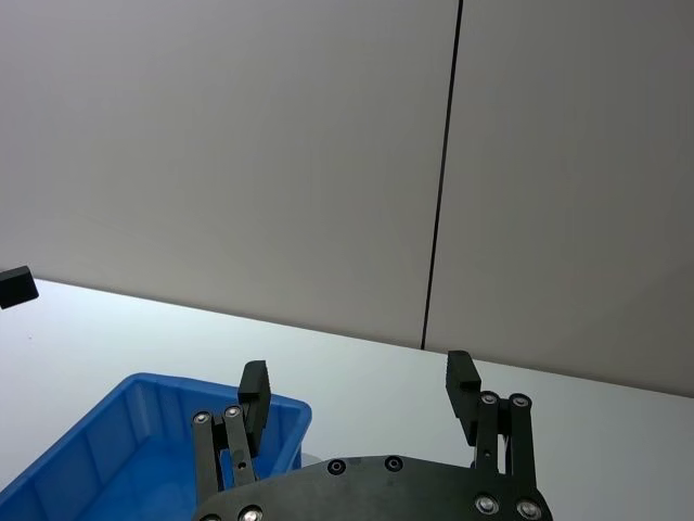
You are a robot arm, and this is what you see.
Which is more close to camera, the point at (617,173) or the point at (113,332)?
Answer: the point at (617,173)
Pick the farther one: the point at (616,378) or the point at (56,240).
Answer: the point at (56,240)
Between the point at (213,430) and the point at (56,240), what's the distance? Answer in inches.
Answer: 27.8 in
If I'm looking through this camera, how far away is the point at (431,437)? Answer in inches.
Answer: 16.9 in
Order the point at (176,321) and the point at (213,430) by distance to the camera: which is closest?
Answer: the point at (213,430)
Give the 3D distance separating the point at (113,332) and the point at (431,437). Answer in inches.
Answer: 17.3 in
